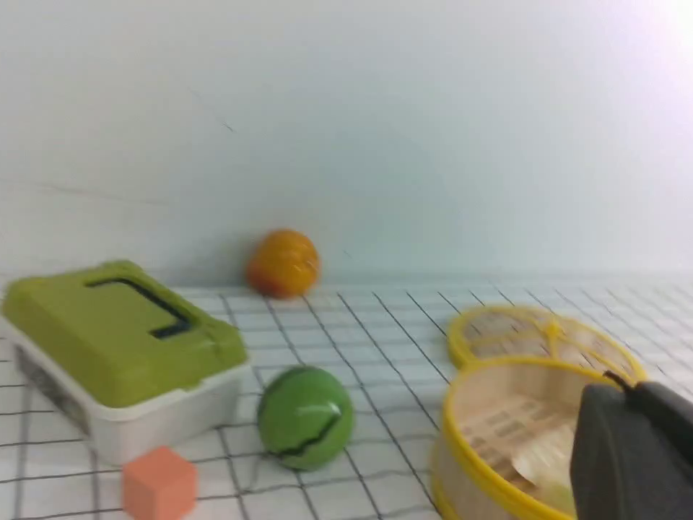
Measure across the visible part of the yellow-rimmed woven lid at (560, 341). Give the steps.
Actual span ≈ 20.6 cm
Endpoints: (448, 333), (624, 347)
Span in pixels = √((624 - 448)² + (347 - 333)²) = 177 px
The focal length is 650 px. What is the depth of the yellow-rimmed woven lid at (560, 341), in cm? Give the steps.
Depth = focal length · actual span / span in pixels = 650 · 20.6 / 177 = 75.6 cm
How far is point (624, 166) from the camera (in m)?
0.91
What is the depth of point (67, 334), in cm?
44.9
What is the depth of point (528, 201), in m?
0.88
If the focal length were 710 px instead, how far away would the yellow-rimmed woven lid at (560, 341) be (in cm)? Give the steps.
Depth = focal length · actual span / span in pixels = 710 · 20.6 / 177 = 82.6 cm
